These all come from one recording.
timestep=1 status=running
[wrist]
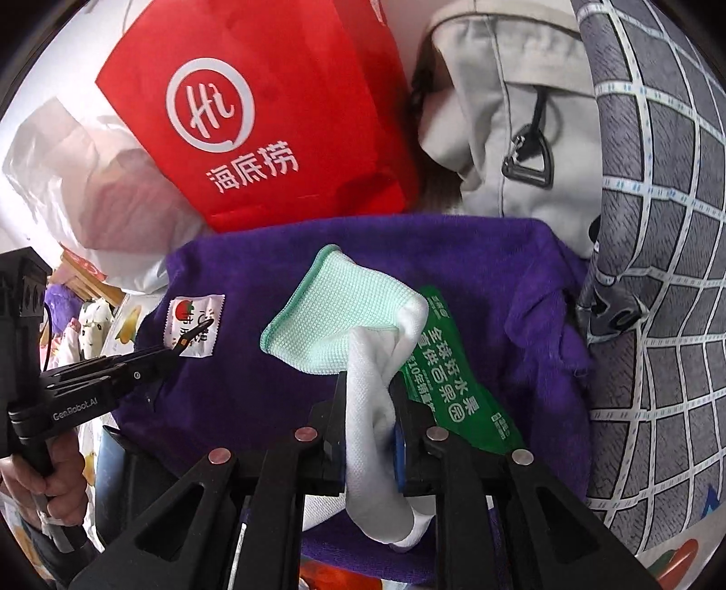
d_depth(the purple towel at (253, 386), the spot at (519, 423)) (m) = 0.06
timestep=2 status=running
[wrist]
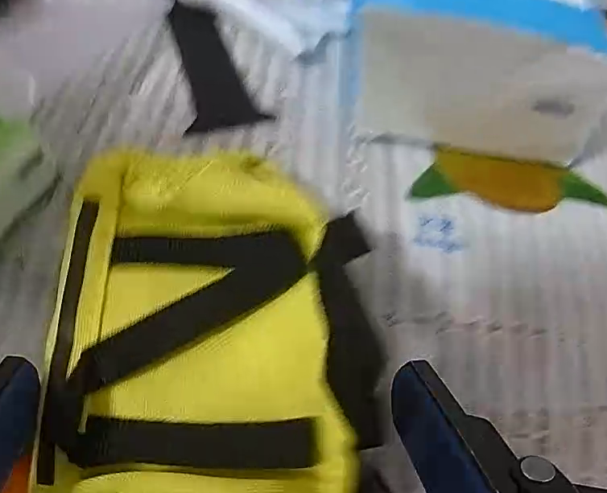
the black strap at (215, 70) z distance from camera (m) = 0.18
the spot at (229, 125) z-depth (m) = 0.17
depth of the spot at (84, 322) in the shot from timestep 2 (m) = 0.11
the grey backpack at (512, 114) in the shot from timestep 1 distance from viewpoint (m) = 0.12
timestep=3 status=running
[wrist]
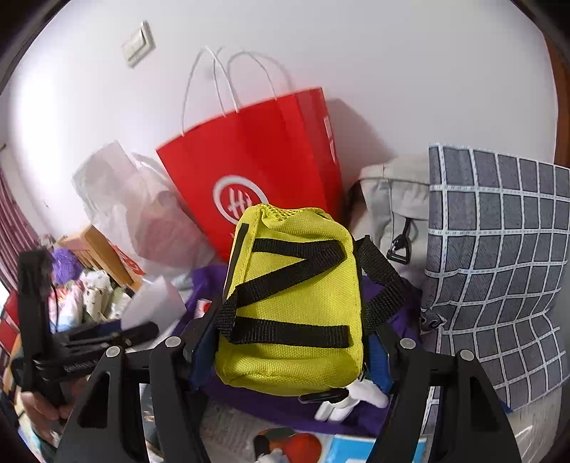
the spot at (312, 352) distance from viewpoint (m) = 0.08
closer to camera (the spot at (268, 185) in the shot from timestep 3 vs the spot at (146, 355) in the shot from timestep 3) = spot at (146, 355) in the shot from timestep 3
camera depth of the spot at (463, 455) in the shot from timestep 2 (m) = 0.08
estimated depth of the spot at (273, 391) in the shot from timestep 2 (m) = 0.11
